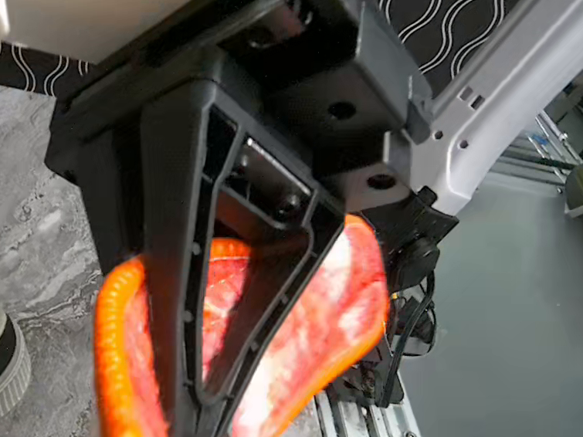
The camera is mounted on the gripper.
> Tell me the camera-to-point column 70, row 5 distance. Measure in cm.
Around 11cm.
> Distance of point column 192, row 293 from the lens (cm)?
Around 11cm.
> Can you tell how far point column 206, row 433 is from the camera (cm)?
Around 11cm.
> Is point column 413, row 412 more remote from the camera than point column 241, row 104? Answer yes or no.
Yes.
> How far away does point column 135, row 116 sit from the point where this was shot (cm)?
Around 13cm.
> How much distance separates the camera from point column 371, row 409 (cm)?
Around 45cm.
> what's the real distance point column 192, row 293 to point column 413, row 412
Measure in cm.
Around 40cm.
